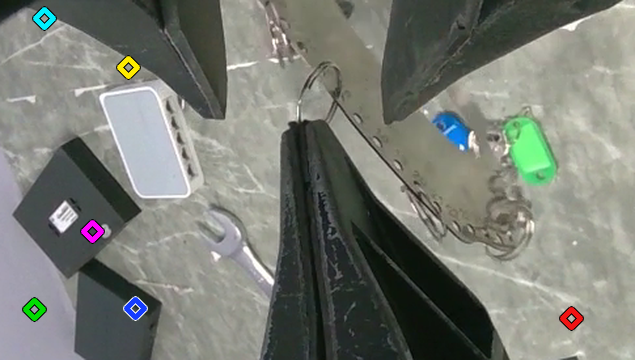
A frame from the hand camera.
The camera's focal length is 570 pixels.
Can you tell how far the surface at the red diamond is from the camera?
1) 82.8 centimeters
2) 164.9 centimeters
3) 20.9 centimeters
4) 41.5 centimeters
4) 41.5 centimeters
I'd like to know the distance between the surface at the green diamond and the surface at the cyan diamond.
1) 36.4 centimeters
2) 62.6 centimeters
1) 36.4 centimeters
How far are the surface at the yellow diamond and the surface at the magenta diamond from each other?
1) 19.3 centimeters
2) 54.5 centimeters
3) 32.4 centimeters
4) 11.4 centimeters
1) 19.3 centimeters
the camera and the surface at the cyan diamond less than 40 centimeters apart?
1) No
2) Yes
1) No
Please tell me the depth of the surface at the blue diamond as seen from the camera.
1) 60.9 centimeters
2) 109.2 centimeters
1) 60.9 centimeters
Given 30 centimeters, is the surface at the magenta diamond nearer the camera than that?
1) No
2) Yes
1) No
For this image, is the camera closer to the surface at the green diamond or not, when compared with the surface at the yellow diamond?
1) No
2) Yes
1) No
